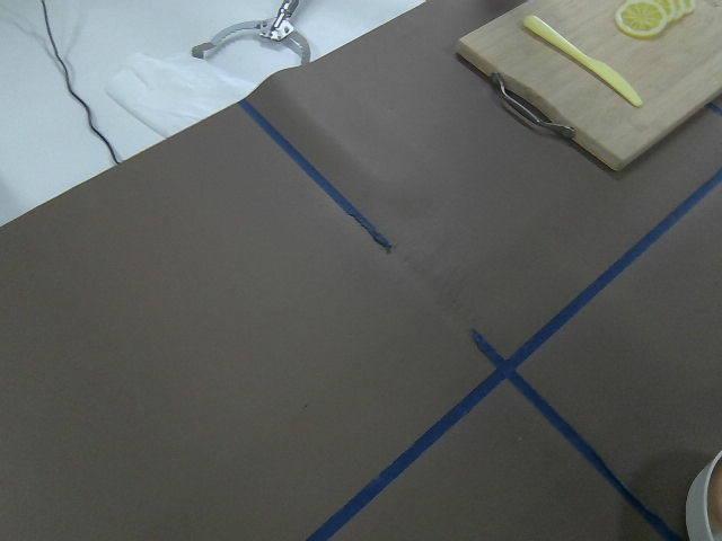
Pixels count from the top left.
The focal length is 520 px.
Assess if the spot at column 443, row 170 is at a larger distance from the camera than the spot at column 146, row 304. Yes or no?
Answer: yes
The spot at column 536, row 514 — depth? Measure in centimetres. No need to be exact. Just the number.
Answer: 35
At what distance from the camera does the spot at column 176, row 216 appear? Measure in centimetres. No need to be exact. Just the number.
Answer: 44
Need depth of the spot at column 437, row 65 from the camera. Measure in centimetres. No need to be exact. Just the number.
Answer: 54
camera to the spot at column 689, row 324 distance pls
Measure in centimetres. No need to be exact. Just the number.
Answer: 41
Please tell me the depth of the spot at column 160, row 131 as seen from the camera. Measure in centimetres. No need to be exact. Just the number.
Answer: 50
